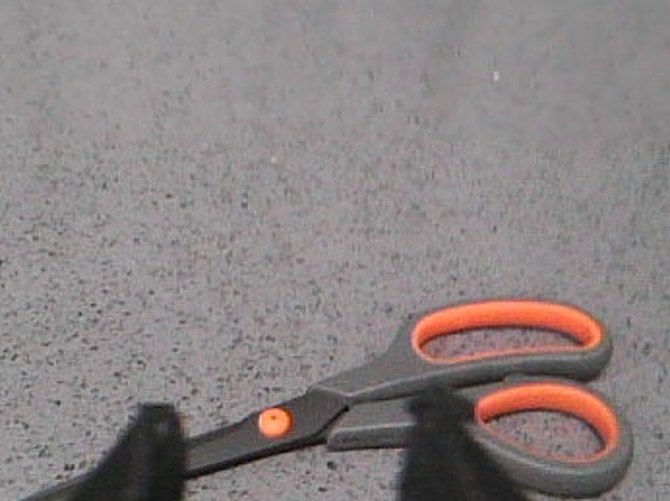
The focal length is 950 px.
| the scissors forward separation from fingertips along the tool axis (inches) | 6.5 |
